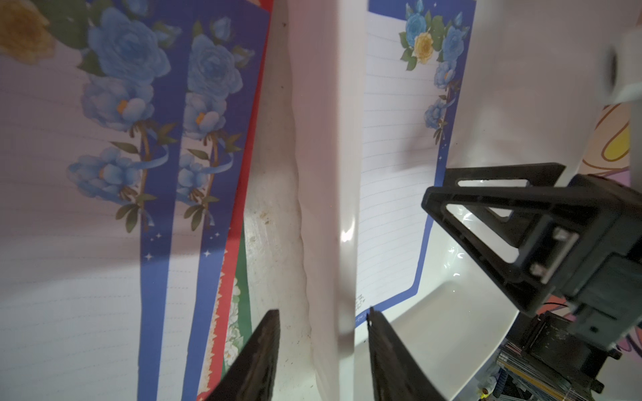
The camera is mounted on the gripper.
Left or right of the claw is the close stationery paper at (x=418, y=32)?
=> Right.
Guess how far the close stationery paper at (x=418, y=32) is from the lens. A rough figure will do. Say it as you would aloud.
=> Fifteen centimetres.
